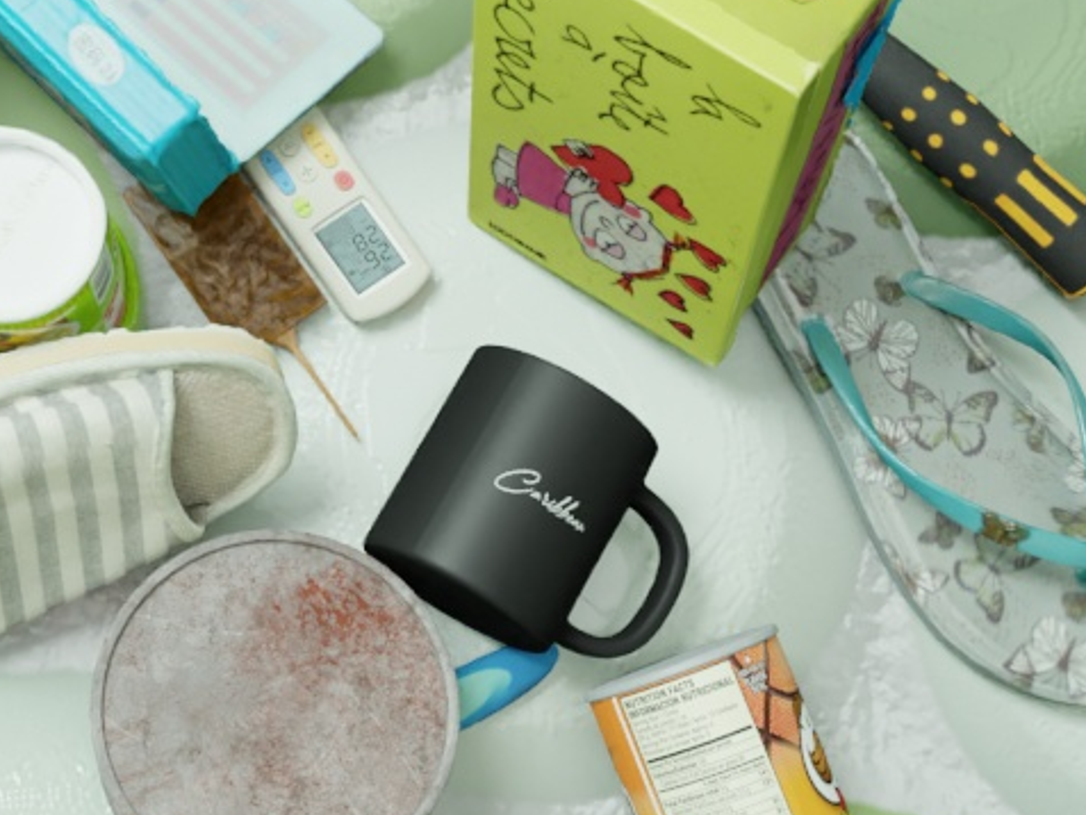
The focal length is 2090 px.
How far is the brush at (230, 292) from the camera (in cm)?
81.2
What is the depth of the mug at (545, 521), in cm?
77.6
